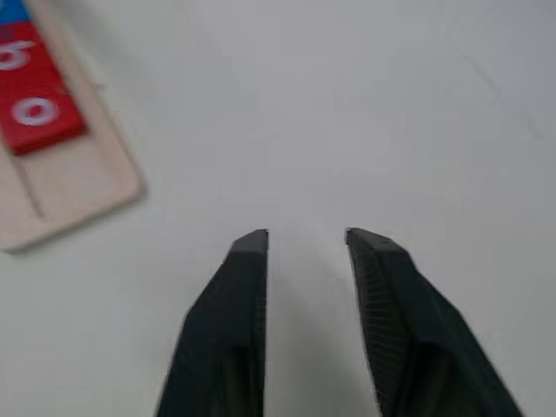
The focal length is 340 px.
From where the picture was taken, pixel (75, 172) is about 14.4 centimetres away.
Pixel (56, 102) is at a depth of 14.5 centimetres.
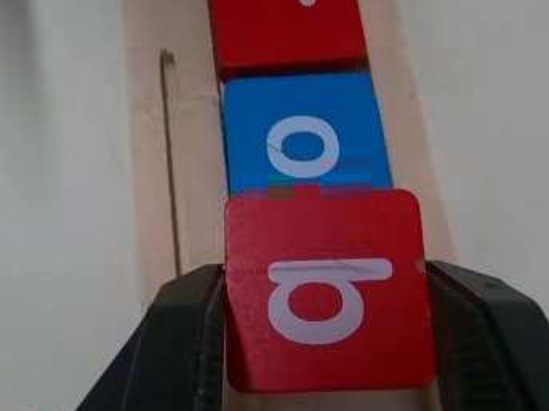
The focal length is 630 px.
From where the picture was taken, pixel (410, 88) is about 13.7 centimetres away.
Pixel (456, 24) is at a depth of 14.3 centimetres.
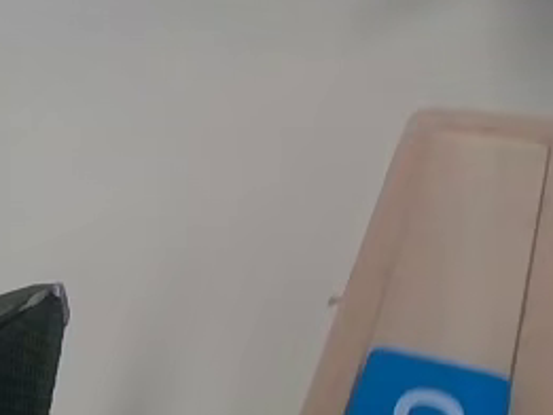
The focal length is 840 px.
From where the picture was taken, pixel (433, 318) is about 18.4 centimetres away.
Pixel (484, 263) is at a depth of 19.5 centimetres.
